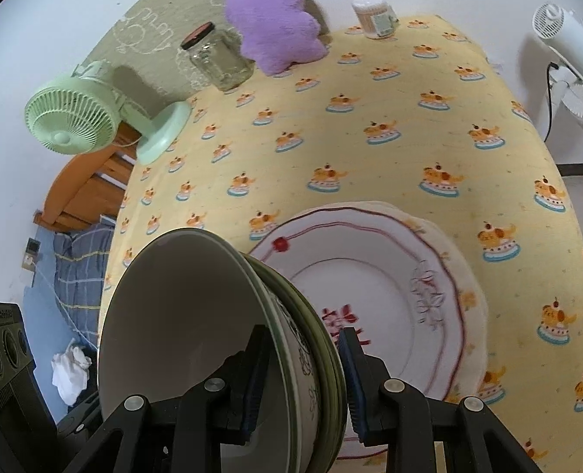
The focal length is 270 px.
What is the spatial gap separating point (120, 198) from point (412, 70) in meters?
1.046

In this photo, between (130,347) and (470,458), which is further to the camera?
(130,347)

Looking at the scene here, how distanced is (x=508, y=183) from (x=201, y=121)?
49.7 cm

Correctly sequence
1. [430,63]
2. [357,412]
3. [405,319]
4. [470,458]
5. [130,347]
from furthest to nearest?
[430,63] > [405,319] > [130,347] > [357,412] > [470,458]

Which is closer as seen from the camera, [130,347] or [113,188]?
[130,347]

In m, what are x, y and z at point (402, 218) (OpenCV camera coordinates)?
(0.080, -0.014, 0.181)

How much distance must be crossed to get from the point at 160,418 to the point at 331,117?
0.336m

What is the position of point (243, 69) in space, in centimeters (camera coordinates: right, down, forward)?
(-9.3, -32.4, 43.9)

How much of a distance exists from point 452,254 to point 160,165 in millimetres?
512

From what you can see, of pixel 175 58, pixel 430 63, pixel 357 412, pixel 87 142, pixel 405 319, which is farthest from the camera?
pixel 175 58

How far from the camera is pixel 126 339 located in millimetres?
120

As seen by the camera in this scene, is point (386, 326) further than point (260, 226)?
No

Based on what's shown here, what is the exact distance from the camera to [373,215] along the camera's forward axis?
180 mm

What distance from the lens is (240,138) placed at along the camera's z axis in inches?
14.82

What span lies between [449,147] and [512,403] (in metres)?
0.243

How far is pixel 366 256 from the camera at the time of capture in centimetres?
19.0

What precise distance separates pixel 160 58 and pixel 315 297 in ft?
1.976

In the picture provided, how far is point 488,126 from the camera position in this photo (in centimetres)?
21.3

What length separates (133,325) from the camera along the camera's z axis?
123mm

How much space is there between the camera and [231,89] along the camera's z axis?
1.528 ft

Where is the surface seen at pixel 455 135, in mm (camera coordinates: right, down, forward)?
(168, -112, 228)

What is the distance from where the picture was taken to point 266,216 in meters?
0.296

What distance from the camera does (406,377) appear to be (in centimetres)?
14.7
